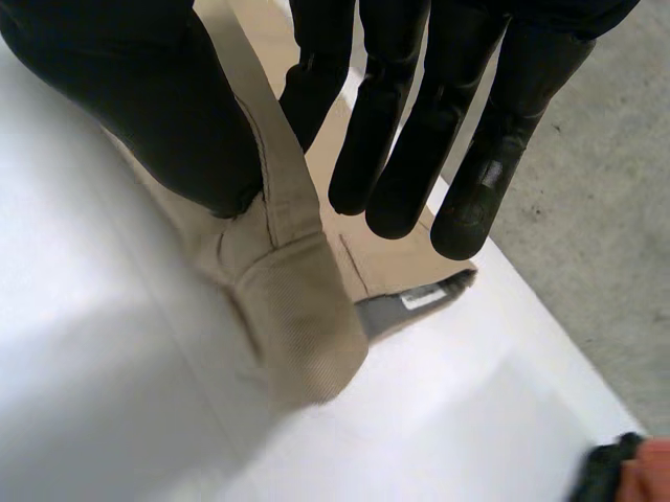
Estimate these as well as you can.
Give me the range from the camera to the spot at pixel (134,310).
Answer: ~20.5 cm
Is the spot at pixel (28,198) more remote from the camera than the spot at pixel (518,240)? Write 1 for yes and 0 for no.
Answer: 0
What's nearer the camera in this picture, the spot at pixel (560,167) or the spot at pixel (440,459)?
Answer: the spot at pixel (440,459)
Please report the distance between the lens and the spot at pixel (582,75).
Answer: ~54.0 cm
Estimate the distance from the camera to the spot at pixel (659,250).
Answer: ~51.9 cm
How distant is the spot at pixel (560,167) from the spot at pixel (582,75)?
Answer: ~12.1 cm
